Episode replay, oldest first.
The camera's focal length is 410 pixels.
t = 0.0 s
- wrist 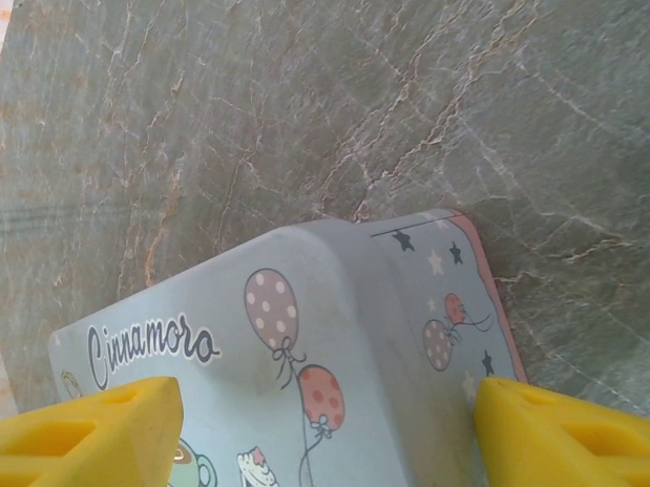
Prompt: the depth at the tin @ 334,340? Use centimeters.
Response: 7.5 centimetres

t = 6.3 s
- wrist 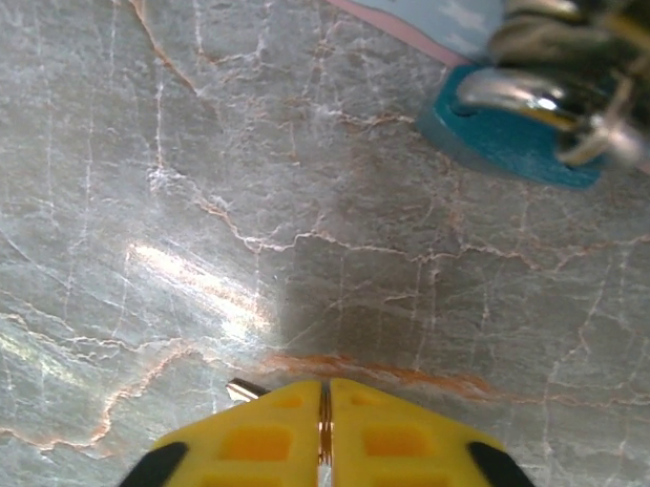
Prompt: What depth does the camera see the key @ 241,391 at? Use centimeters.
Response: 10.1 centimetres

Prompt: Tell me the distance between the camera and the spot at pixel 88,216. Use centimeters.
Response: 9.5 centimetres

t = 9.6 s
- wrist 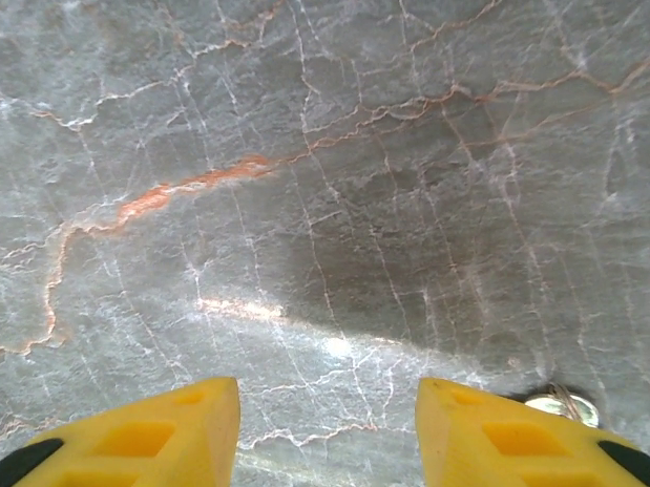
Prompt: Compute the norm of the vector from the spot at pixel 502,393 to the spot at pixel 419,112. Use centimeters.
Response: 7.8 centimetres

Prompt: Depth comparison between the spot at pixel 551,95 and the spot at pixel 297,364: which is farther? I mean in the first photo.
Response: the spot at pixel 551,95

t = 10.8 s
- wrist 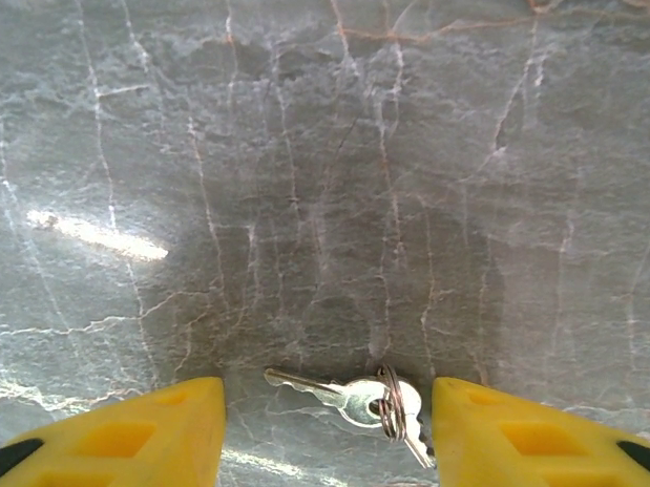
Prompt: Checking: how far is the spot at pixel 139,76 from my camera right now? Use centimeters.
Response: 7.0 centimetres

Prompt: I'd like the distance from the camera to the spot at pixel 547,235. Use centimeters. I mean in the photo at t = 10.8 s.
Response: 7.9 centimetres

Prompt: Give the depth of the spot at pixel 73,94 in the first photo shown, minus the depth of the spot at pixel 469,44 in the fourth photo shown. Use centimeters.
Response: 23.0 centimetres

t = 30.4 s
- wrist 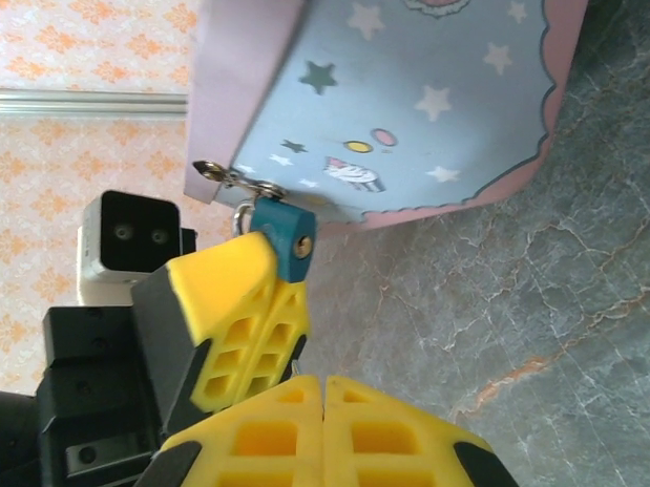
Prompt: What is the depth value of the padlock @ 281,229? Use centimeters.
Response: 13.7 centimetres

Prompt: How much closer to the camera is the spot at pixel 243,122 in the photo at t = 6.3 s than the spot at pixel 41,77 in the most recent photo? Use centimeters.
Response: 61.2 centimetres

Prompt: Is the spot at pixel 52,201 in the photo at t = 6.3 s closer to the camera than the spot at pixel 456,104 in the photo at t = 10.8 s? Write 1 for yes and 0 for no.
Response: 0

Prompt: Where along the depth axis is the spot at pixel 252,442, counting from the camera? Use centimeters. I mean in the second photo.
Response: 7.3 centimetres

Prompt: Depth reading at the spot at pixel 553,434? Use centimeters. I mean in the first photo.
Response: 6.6 centimetres

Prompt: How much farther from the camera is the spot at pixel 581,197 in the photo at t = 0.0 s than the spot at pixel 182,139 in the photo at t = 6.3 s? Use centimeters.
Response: 2.3 centimetres

